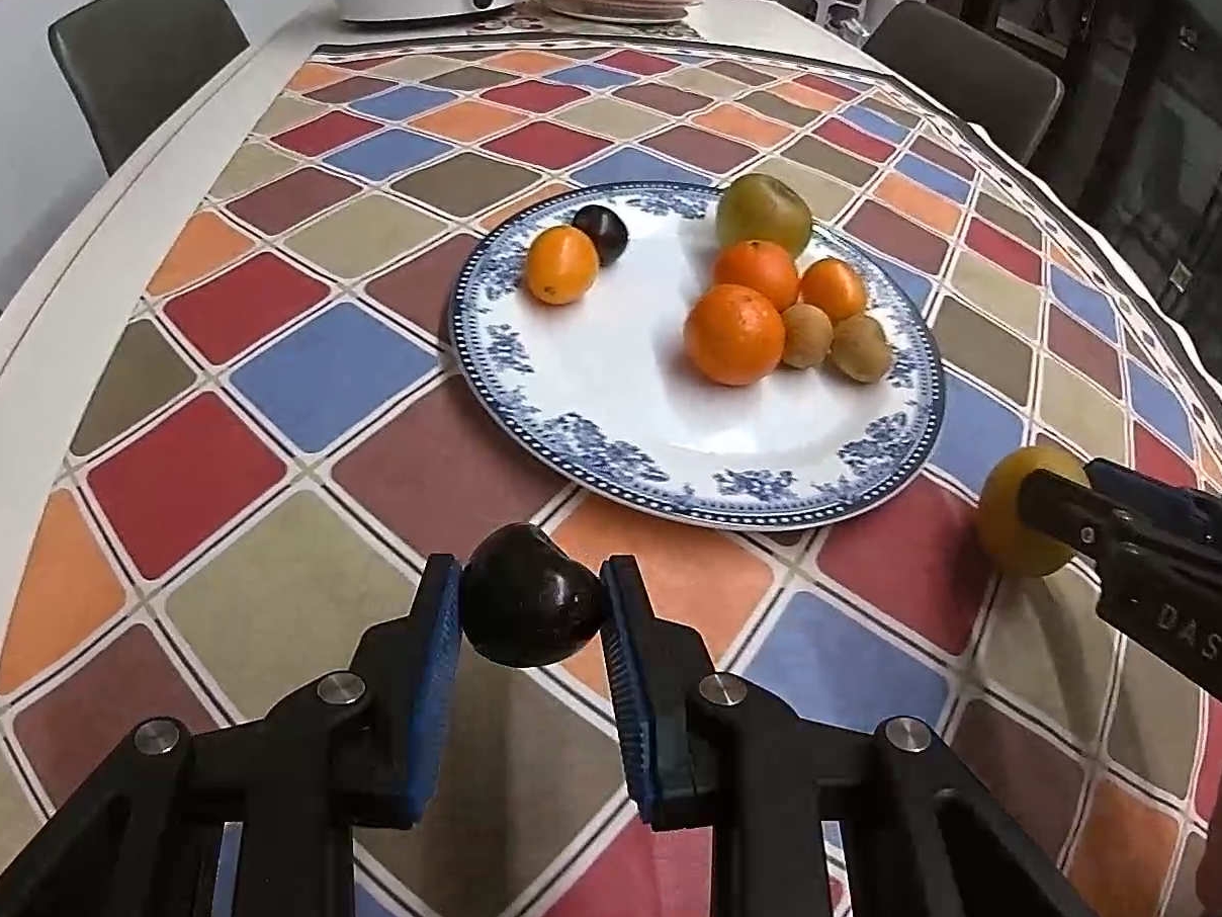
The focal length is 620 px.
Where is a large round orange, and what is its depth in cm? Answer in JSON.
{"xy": [730, 333], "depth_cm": 21.9}
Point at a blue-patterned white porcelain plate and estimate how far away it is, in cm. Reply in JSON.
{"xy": [590, 383], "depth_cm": 23.7}
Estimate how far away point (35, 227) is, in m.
0.79
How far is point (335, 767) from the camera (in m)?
0.07
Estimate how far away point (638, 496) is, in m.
0.19
